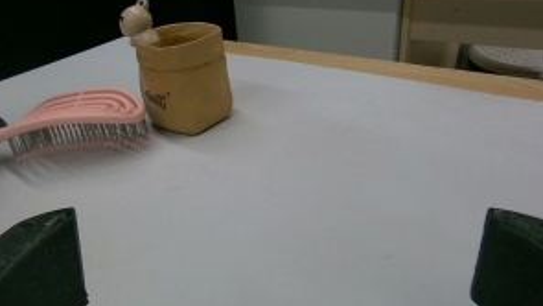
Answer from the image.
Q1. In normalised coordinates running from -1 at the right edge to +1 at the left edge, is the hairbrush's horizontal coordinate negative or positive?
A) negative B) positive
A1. B)

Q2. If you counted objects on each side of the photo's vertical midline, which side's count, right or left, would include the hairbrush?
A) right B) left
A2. B)

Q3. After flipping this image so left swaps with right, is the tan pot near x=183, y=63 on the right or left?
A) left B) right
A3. B)

